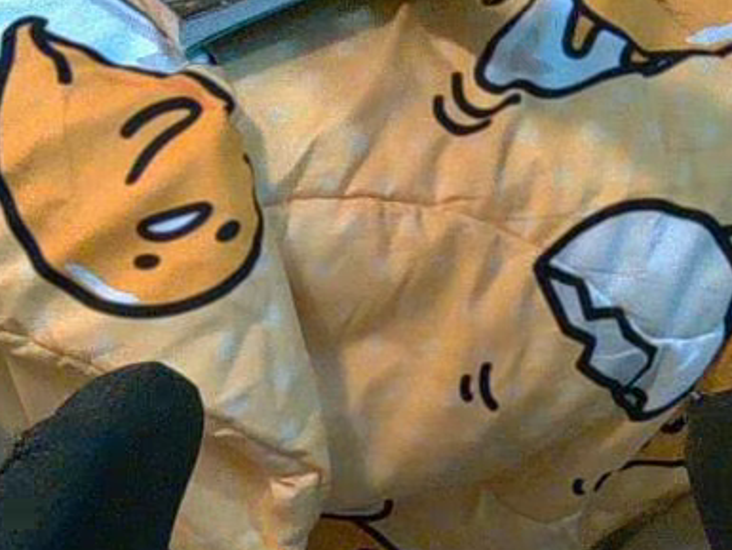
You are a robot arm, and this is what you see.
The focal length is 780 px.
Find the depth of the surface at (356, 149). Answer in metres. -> Depth: 0.383 metres.
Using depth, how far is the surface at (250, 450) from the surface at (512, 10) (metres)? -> Roughly 0.263 metres in a straight line.
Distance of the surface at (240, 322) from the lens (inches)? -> 13.1 inches or so.
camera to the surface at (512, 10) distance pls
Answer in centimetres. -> Roughly 41.7 centimetres from the viewpoint.
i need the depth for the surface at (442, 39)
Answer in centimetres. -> Depth: 41.1 centimetres.
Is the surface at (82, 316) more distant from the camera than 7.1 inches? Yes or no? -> yes
